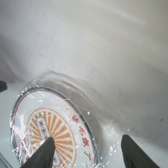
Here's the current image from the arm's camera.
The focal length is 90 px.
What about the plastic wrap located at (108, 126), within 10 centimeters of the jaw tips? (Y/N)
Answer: Y
